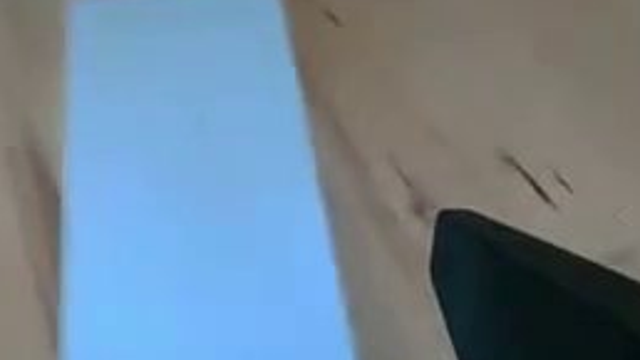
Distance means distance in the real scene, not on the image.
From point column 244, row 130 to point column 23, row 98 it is 0.054 m.
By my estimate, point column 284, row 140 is 0.167 m from the camera.
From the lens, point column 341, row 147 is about 0.176 m away.
